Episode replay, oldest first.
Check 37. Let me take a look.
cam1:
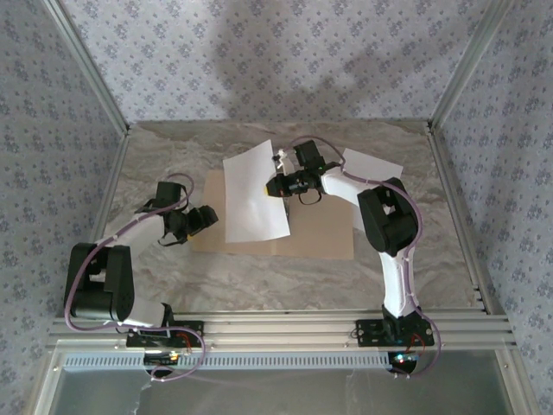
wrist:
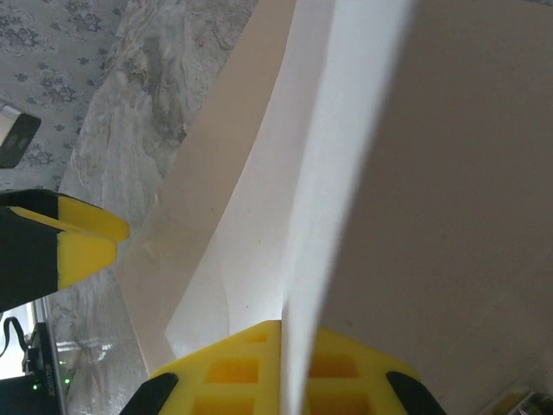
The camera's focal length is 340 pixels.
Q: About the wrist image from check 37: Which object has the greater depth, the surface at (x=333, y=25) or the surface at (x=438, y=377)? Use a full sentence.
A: Of the two, the surface at (x=333, y=25) and the surface at (x=438, y=377), the farther is the surface at (x=333, y=25).
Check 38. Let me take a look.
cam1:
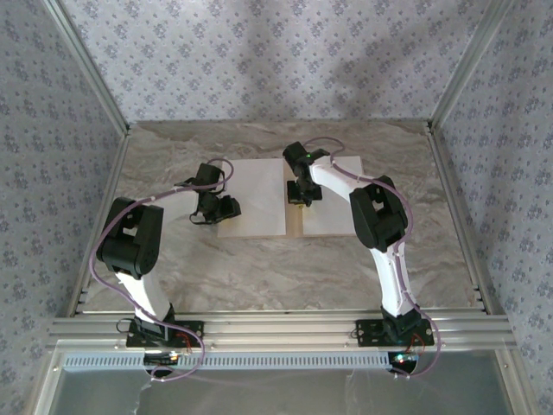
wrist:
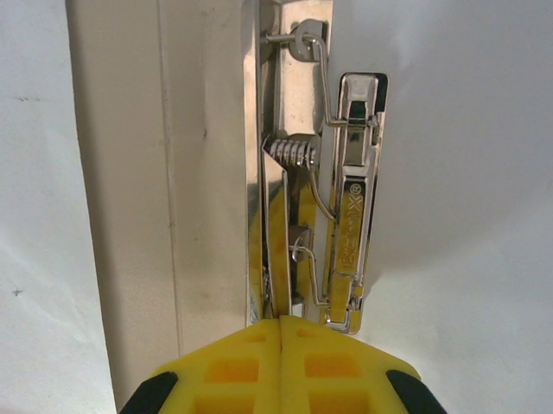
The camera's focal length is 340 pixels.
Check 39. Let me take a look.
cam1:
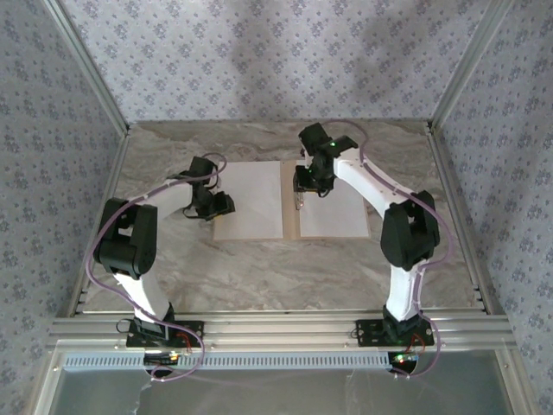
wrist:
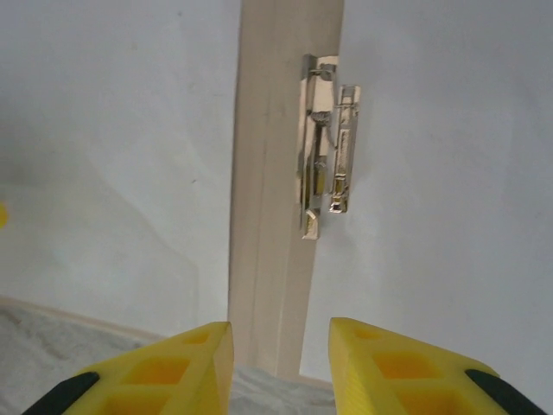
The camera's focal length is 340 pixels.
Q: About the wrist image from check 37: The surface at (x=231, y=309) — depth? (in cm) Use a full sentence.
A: In camera coordinates, the surface at (x=231, y=309) has a depth of 21.1 centimetres.
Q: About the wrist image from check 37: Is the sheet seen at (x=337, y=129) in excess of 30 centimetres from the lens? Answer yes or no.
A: no
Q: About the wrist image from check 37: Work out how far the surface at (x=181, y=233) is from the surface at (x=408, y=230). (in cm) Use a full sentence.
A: The real-world distance between the surface at (x=181, y=233) and the surface at (x=408, y=230) is approximately 18.1 centimetres.
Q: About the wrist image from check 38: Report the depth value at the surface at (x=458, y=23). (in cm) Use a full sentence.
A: From the lens, the surface at (x=458, y=23) is about 6.9 centimetres away.
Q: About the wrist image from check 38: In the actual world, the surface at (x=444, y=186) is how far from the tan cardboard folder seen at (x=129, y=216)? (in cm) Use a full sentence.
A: Measured in 3D, the distance from the surface at (x=444, y=186) to the tan cardboard folder seen at (x=129, y=216) is 7.9 centimetres.
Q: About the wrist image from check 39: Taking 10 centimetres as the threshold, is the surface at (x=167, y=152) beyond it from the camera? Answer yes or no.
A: yes
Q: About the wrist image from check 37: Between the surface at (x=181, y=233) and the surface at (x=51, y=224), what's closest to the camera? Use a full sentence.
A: Of the surface at (x=181, y=233) and the surface at (x=51, y=224), nearest the camera position is the surface at (x=51, y=224).
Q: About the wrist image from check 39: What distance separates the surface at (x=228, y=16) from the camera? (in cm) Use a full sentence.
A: The surface at (x=228, y=16) has a depth from the camera of 19.2 centimetres.
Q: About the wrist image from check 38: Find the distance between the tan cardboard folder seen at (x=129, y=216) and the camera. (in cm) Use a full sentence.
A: The tan cardboard folder seen at (x=129, y=216) appears at a camera distance of 8.8 centimetres.
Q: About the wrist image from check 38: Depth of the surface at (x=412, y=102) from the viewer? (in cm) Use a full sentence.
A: The z-distance from the camera to the surface at (x=412, y=102) is 7.5 centimetres.
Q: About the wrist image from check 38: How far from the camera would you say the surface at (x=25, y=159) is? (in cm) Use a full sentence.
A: The surface at (x=25, y=159) appears at a camera distance of 8.5 centimetres.
